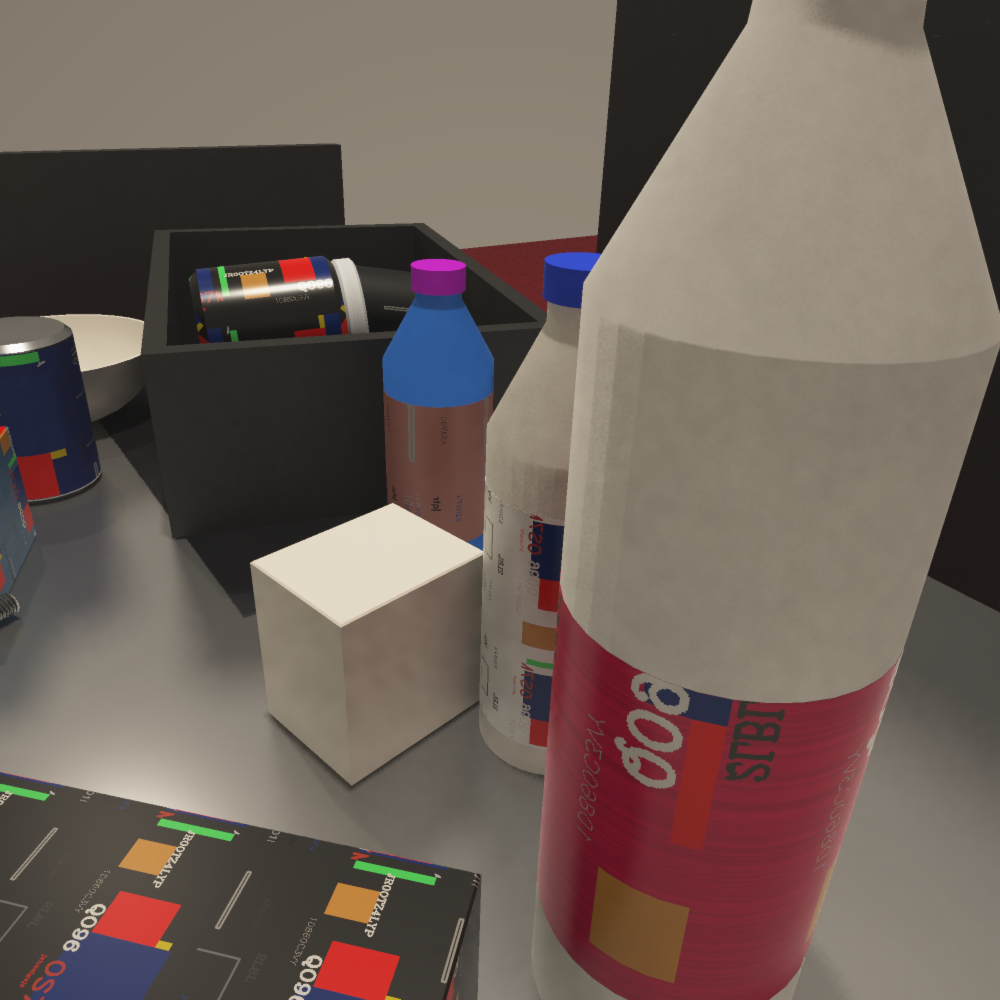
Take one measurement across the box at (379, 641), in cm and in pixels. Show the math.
Physical size ≈ 10.4 cm
Edge pixels: (332, 528), (420, 739)
Apparent size = √((420 - 332)² + (739 - 528)²) = 229 px
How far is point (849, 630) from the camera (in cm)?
17.8
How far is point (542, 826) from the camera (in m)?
0.262
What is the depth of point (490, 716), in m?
0.374
